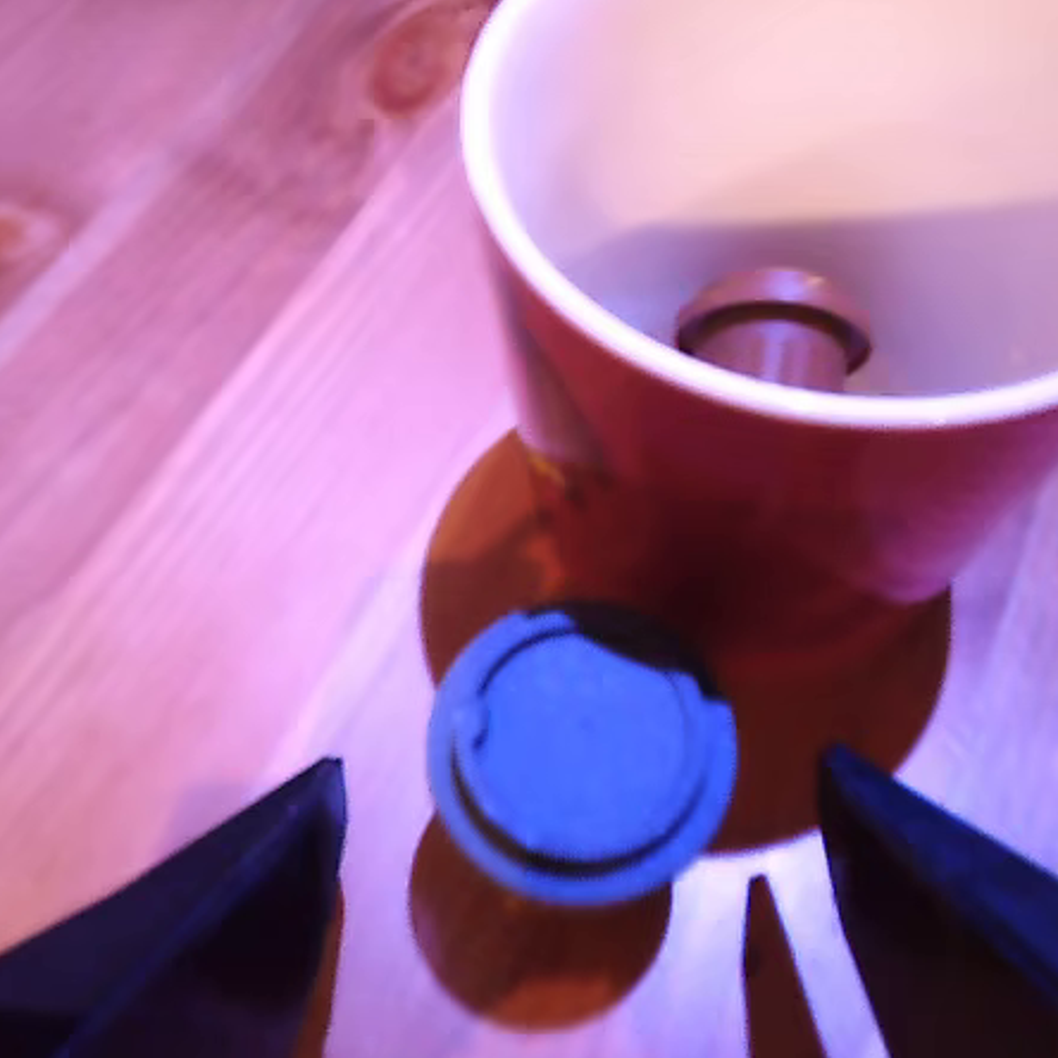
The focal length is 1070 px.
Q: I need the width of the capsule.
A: 36 millimetres
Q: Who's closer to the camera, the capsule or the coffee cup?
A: the capsule
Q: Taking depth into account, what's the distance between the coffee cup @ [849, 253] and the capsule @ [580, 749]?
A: 96 millimetres
